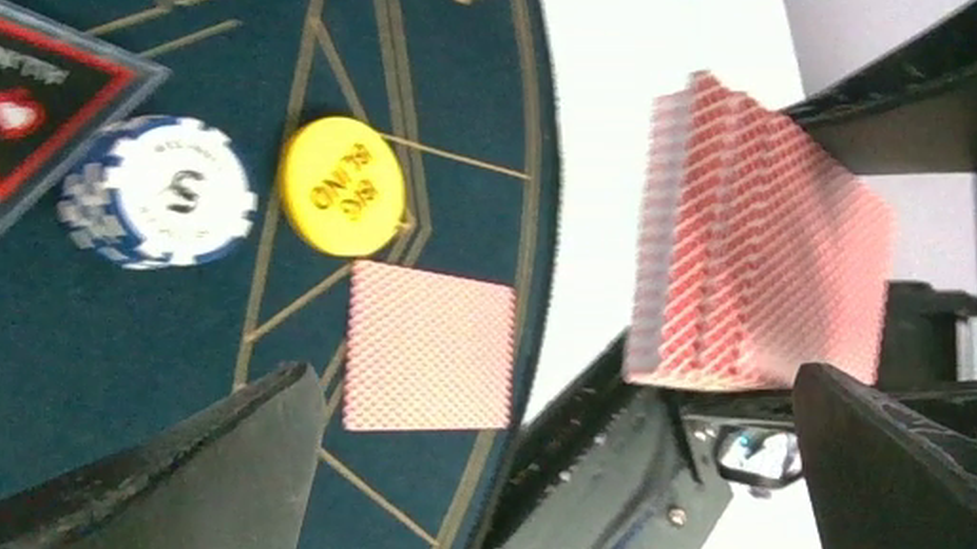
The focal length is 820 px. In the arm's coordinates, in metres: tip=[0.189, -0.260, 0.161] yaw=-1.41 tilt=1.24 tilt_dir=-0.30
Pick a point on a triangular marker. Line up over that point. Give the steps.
Triangular marker: pixel (12, 84)
Going straight down, the gripper lands at: (149, 383)
Gap right in the image ≈ -0.046 m
Gap up in the image ≈ 0.075 m
Image right, in the arm's axes = (cos(yaw), sin(yaw)) = (cos(-1.41), sin(-1.41)) = (0.160, -0.987)
Image up, in the arm's axes = (-sin(yaw), cos(yaw)) = (0.987, 0.160)
Move = gap right · image right + gap up · image up = -0.046 · (0.160, -0.987) + 0.075 · (0.987, 0.160) = (0.067, 0.057) m
Target = tip + move = (0.189, -0.260) + (0.067, 0.057) = (0.256, -0.203) m
Distance to move = √(0.067² + 0.057²) = 0.088 m
Already lined up (within 0.02 m)? 0.088 ≥ 0.02, so no
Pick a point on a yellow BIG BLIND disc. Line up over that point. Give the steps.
Yellow BIG BLIND disc: pixel (343, 189)
Going straight down, the gripper lands at: (149, 383)
Gap right in the image ≈ 0.062 m
Gap up in the image ≈ 0.070 m
Image right, in the arm's axes = (cos(yaw), sin(yaw)) = (cos(-1.41), sin(-1.41)) = (0.160, -0.987)
Image up, in the arm's axes = (-sin(yaw), cos(yaw)) = (0.987, 0.160)
Move = gap right · image right + gap up · image up = 0.062 · (0.160, -0.987) + 0.070 · (0.987, 0.160) = (0.079, -0.050) m
Target = tip + move = (0.189, -0.260) + (0.079, -0.050) = (0.268, -0.310) m
Distance to move = √(0.079² + (-0.050)²) = 0.093 m
Already lined up (within 0.02 m)? 0.093 ≥ 0.02, so no
